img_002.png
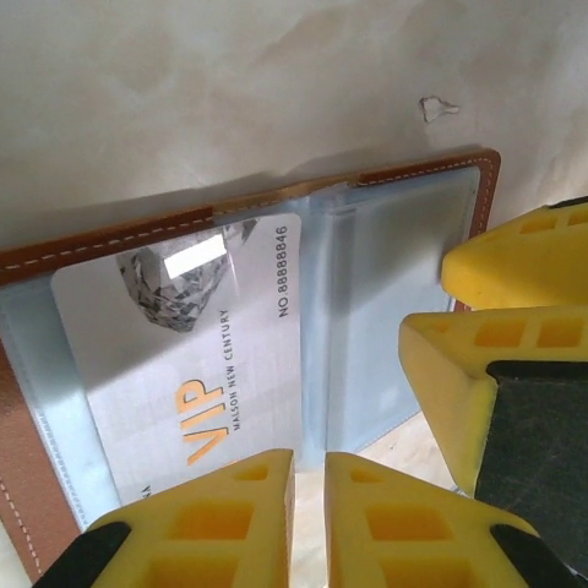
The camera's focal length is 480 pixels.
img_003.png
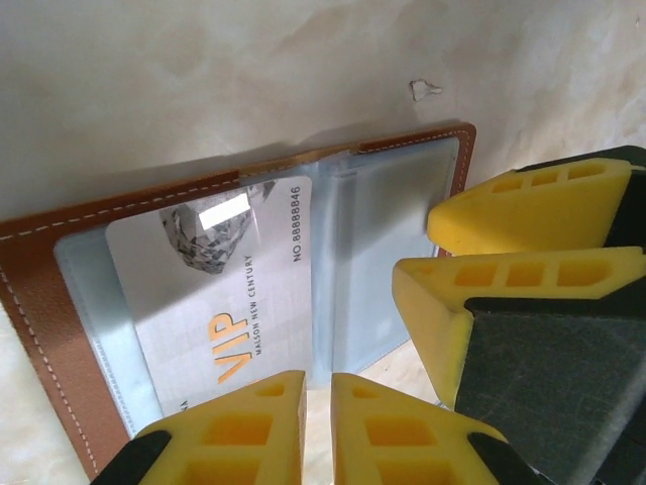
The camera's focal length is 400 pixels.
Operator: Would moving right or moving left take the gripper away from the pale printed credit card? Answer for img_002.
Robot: right
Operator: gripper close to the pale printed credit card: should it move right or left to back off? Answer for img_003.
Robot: right
